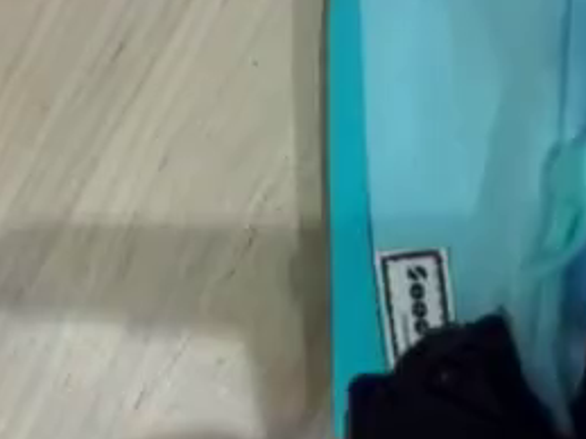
Input: Please report the distance between the lens and the spot at pixel (419, 247). Answer in mm.
Output: 198 millimetres
Input: i need the depth for the spot at pixel (290, 116)
Answer in mm.
Output: 263 millimetres
Input: Report the depth value at the spot at pixel (141, 59). Answer in mm.
Output: 261 millimetres
Input: Give the depth of the spot at pixel (1, 35) relative to the camera. Answer in mm.
Output: 258 millimetres
